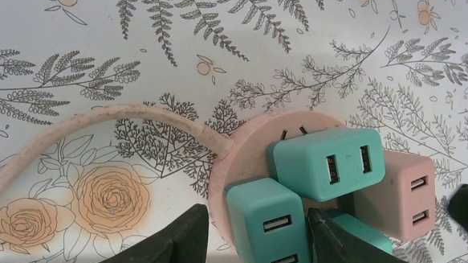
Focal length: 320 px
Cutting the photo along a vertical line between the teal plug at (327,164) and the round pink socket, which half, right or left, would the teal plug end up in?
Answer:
Right.
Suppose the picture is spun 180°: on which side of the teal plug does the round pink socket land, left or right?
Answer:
Right.
